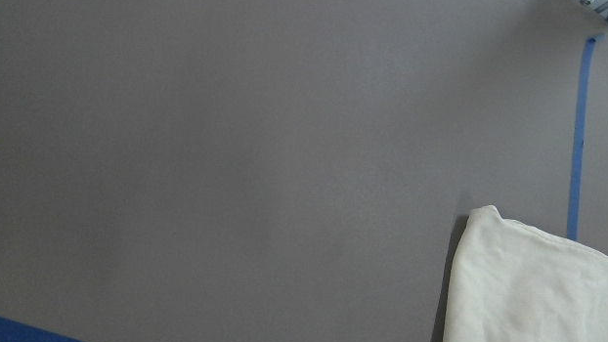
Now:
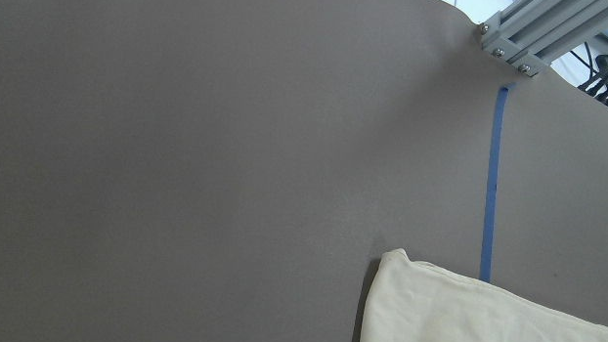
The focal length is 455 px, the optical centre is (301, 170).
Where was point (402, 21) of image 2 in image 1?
out of view
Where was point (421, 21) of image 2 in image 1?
out of view
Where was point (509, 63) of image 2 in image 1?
[598, 11]
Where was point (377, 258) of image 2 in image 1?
[465, 215]
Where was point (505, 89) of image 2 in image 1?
[593, 40]
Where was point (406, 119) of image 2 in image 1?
[490, 71]
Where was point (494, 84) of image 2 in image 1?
[581, 34]
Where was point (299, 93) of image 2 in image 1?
[381, 42]
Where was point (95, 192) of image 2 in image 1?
[185, 142]
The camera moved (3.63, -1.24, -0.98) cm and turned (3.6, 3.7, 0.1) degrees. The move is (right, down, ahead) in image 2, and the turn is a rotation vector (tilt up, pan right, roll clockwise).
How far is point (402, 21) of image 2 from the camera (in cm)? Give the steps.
Same point in image 1: out of view, so can't triangulate
Depth ≈ 40.4 cm
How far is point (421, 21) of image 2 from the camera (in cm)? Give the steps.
Same point in image 1: out of view, so can't triangulate
Depth ≈ 41.4 cm
